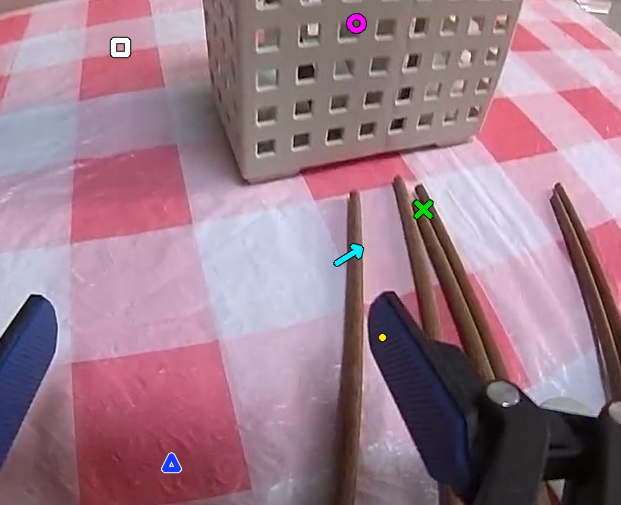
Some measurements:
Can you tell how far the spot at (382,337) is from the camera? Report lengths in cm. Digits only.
11.7
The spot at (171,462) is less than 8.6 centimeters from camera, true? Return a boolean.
False
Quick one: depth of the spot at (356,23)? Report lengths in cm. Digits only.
16.8
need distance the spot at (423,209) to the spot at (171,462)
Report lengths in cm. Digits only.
15.3
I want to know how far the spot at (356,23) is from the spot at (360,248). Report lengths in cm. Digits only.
9.4
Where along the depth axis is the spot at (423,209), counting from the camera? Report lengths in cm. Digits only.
21.8
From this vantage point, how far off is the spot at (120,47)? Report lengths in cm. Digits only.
29.3
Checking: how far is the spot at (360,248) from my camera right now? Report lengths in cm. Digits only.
20.2
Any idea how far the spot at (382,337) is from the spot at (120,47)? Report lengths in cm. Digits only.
28.9
